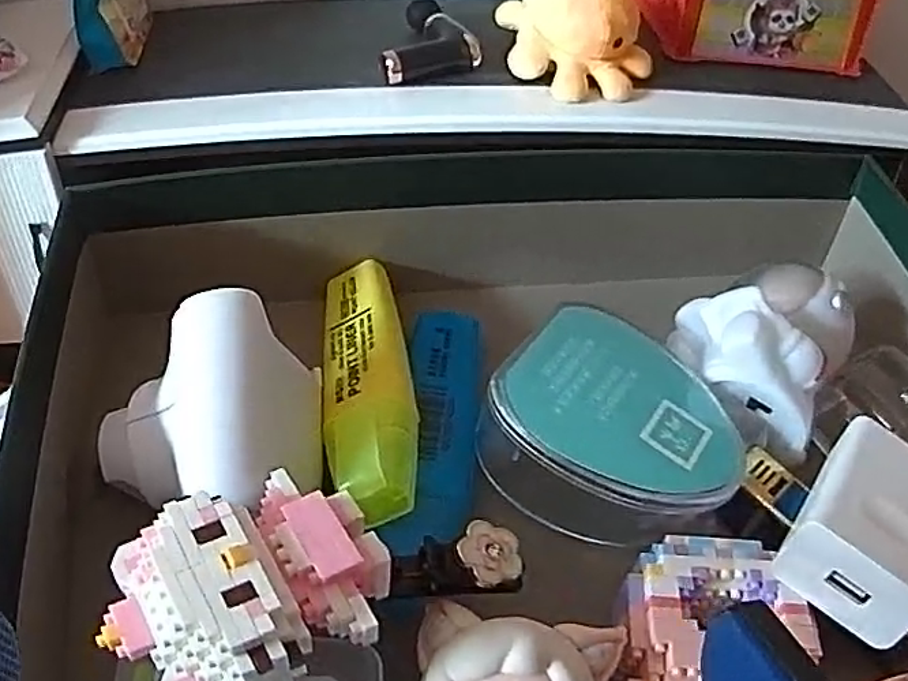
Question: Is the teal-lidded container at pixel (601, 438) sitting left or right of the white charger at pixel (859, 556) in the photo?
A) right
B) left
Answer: B

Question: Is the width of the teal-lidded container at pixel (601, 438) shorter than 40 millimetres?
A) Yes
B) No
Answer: B

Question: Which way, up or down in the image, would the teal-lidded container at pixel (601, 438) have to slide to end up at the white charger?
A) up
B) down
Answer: B

